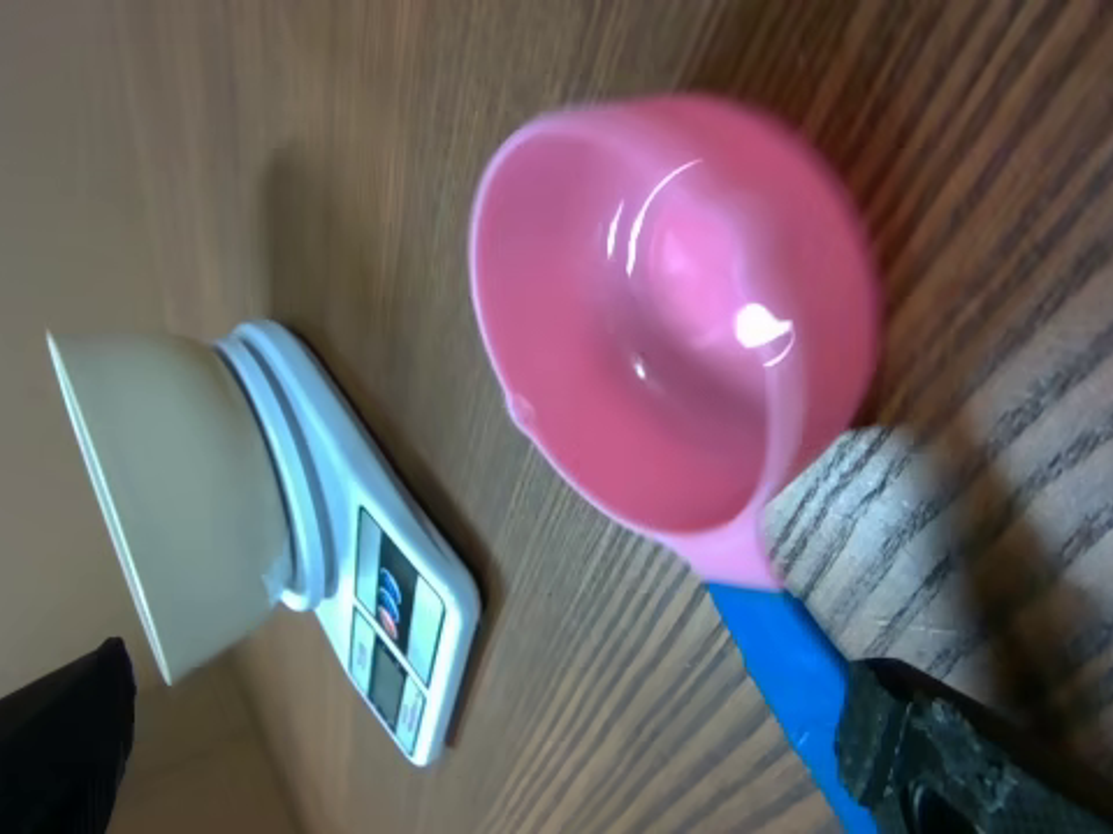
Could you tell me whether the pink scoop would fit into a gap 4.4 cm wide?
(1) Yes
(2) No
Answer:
(2)
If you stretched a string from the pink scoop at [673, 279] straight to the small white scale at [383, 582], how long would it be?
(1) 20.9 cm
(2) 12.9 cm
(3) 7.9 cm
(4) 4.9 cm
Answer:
(1)
